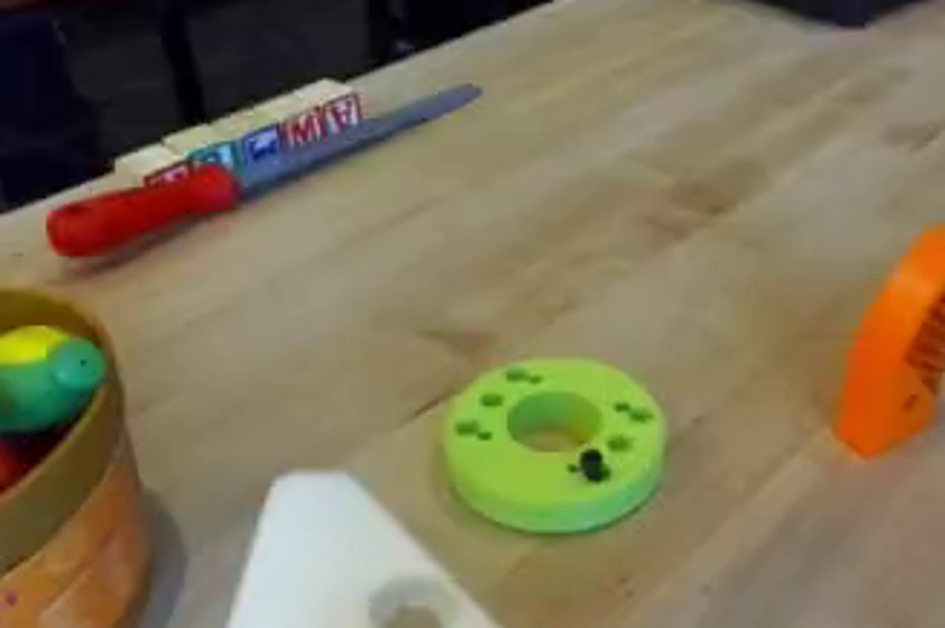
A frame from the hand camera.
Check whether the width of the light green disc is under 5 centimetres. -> No
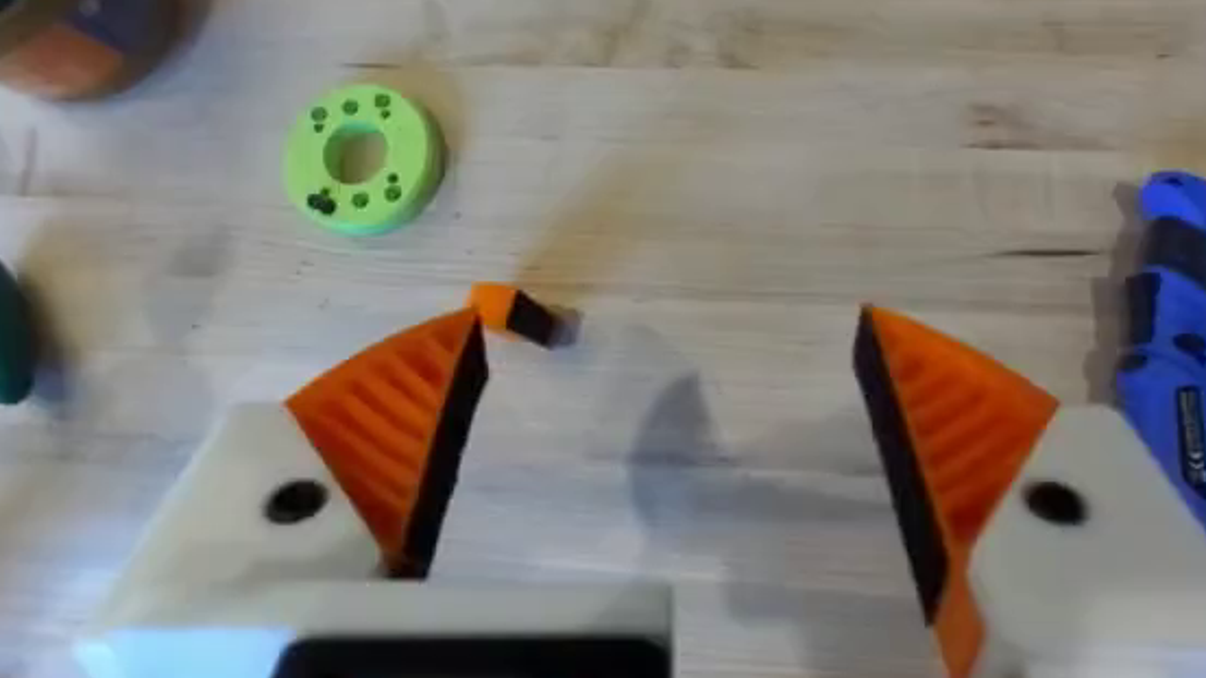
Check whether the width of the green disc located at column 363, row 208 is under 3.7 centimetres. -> No
